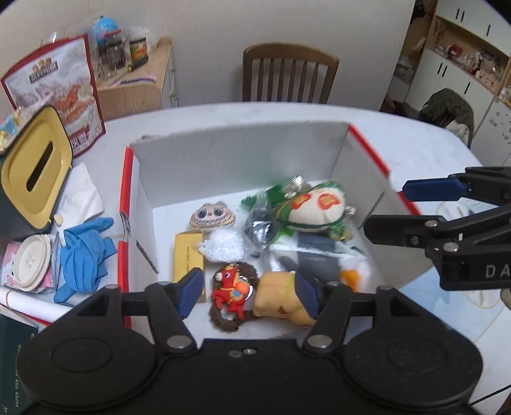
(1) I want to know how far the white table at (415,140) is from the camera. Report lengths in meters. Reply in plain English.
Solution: From the viewpoint of this photo, the white table at (415,140) is 0.496 m away.
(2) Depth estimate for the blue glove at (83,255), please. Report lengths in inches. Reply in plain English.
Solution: In camera coordinates, the blue glove at (83,255) has a depth of 8.7 in.
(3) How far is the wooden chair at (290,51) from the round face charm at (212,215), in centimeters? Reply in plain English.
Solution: Straight-line distance, the wooden chair at (290,51) to the round face charm at (212,215): 94.6 cm.
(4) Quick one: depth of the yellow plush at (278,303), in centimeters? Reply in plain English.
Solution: The yellow plush at (278,303) has a depth from the camera of 19.4 cm.
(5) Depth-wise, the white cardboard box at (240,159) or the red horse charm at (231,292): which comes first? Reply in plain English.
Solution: Comparing the white cardboard box at (240,159) with the red horse charm at (231,292), the nearer to the camera is the red horse charm.
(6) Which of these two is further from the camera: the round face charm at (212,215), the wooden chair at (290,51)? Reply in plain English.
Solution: In this photo, of the round face charm at (212,215) and the wooden chair at (290,51), the more distant one is the wooden chair.
